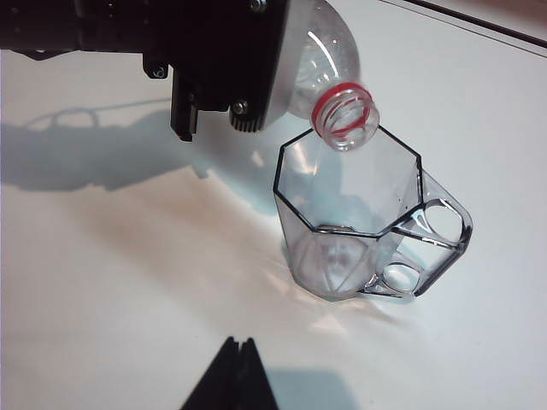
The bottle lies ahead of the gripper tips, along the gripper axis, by 0.131 metres.
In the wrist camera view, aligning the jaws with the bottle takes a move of 0.032 metres to the right and 0.026 metres up.
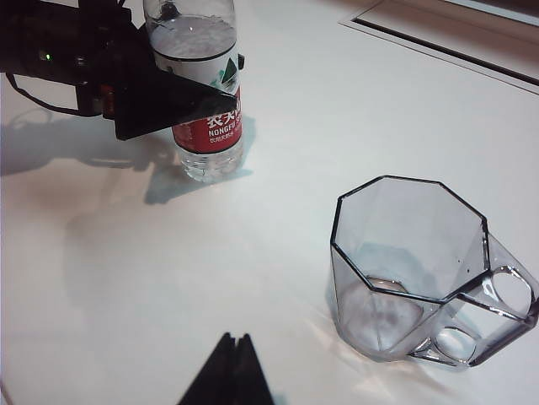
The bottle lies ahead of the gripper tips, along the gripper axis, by 0.221 metres.
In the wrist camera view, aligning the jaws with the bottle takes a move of 0.052 metres to the left and 0.042 metres up.
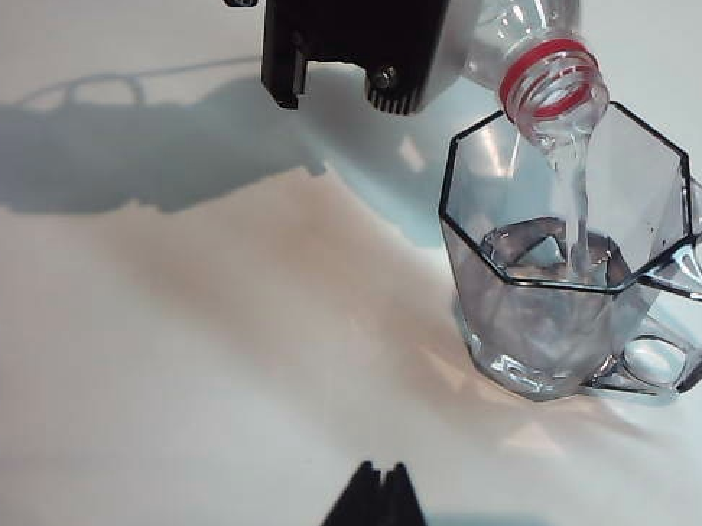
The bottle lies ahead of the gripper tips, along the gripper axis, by 0.143 metres.
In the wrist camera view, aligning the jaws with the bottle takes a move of 0.032 metres to the right and 0.022 metres up.
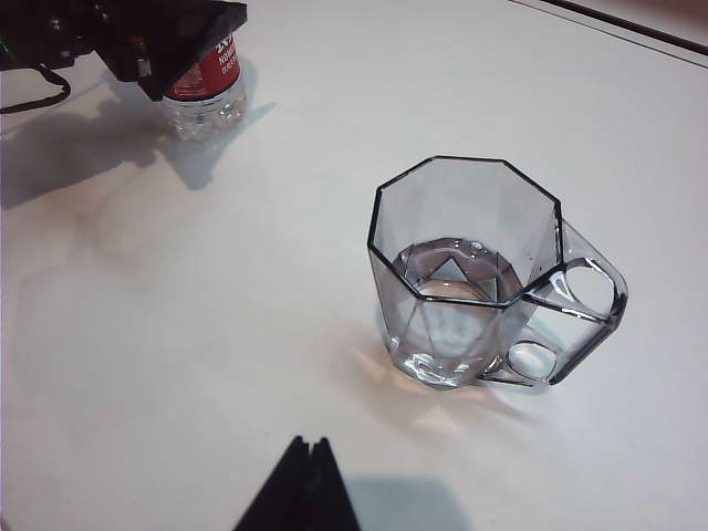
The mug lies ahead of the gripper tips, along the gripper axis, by 0.172 metres.
